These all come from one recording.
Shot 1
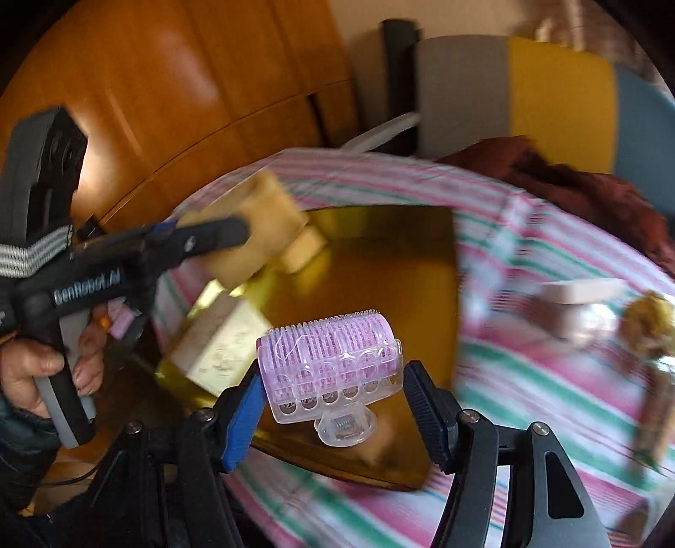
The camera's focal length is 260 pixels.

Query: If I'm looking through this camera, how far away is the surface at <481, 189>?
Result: about 13.9 in
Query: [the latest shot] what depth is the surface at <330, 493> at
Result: about 6.3 in
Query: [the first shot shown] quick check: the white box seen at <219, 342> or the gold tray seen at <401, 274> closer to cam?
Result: the white box
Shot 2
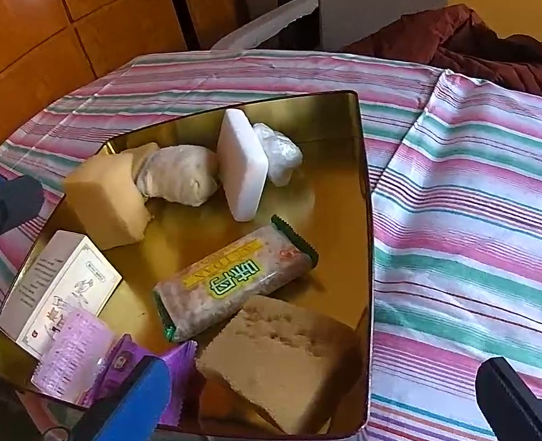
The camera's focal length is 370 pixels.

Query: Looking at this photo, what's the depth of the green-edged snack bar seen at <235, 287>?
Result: about 8.6 in
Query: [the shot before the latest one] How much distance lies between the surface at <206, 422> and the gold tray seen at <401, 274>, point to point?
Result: about 10.0 in
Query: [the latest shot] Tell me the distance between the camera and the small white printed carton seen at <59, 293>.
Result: about 9.0 in
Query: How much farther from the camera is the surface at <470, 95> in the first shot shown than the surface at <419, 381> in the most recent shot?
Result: 17.0 in
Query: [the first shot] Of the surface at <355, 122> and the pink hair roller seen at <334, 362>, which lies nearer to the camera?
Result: the pink hair roller seen at <334, 362>
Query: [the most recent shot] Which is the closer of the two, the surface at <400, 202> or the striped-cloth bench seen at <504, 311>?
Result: the striped-cloth bench seen at <504, 311>
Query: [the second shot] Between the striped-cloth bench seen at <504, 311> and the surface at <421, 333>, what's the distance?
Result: about 2.2 in
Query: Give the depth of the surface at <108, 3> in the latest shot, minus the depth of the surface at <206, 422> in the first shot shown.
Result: 32.5 in
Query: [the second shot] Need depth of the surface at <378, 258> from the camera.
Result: about 9.6 in
